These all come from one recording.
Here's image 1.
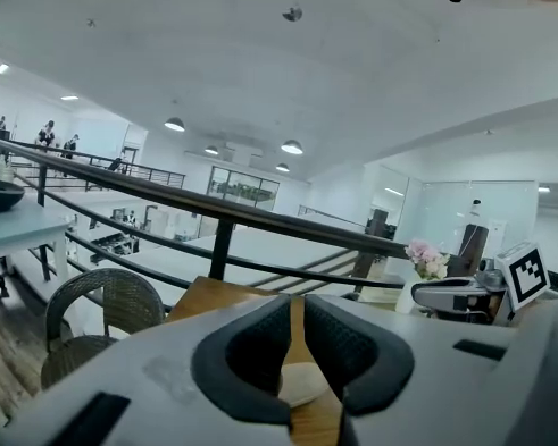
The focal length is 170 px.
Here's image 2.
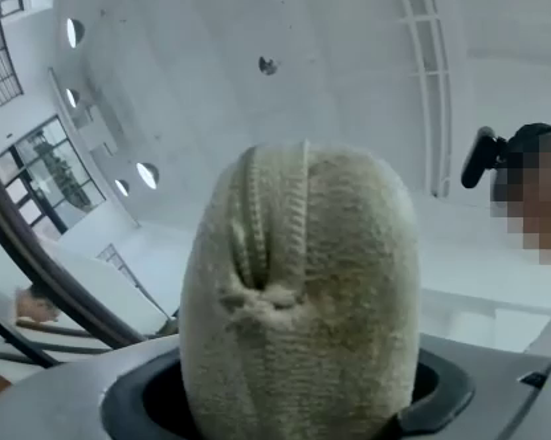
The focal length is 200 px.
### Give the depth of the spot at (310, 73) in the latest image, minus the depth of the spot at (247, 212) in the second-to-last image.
1.28 meters.

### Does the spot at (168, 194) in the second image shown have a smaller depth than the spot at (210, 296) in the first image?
Nope.

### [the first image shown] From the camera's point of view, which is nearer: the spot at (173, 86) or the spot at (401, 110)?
The spot at (401, 110).

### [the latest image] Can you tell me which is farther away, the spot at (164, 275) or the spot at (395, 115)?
The spot at (164, 275).

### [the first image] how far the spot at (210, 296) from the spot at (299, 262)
1.74 meters.

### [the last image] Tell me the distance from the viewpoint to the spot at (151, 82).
3.08 meters.

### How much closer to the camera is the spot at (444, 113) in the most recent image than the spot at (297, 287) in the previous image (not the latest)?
0.77 meters.

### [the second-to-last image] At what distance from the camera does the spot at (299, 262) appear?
2.16 meters.

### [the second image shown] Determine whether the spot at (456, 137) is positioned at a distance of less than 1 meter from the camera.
Nope.

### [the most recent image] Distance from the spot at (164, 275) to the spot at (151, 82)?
3.51 meters.

